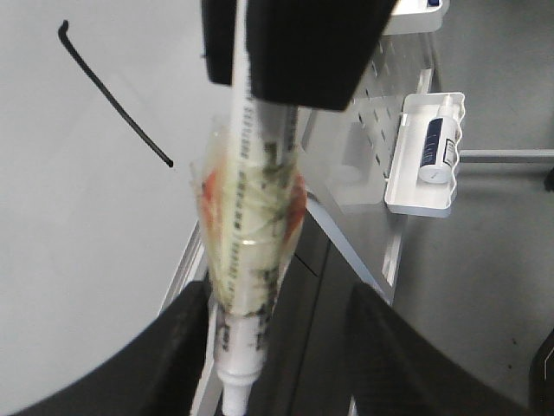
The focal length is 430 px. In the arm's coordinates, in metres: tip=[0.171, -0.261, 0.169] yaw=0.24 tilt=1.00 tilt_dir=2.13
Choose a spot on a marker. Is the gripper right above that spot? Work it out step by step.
Marker: pixel (250, 260)
Going straight down, the gripper lands at: (276, 312)
Offset right in the picture ~ 0.003 m
Offset up in the picture ~ 0.007 m
Picture right, in the arm's axes = (cos(yaw), sin(yaw)) = (cos(0.24), sin(0.24)) = (0.971, 0.238)
Picture up, in the arm's axes = (-sin(yaw), cos(yaw)) = (-0.238, 0.971)
Move = offset right * picture right + offset up * picture up = 0.003 * (0.971, 0.238) + 0.007 * (-0.238, 0.971) = (0.001, 0.008) m
Goal = tip + move = (0.171, -0.261) + (0.001, 0.008) = (0.172, -0.253) m
Length of the move = sqrt(0.001**2 + 0.008**2) = 0.008 m
Lined up (within 0.02 m)? 0.008 < 0.02, so yes
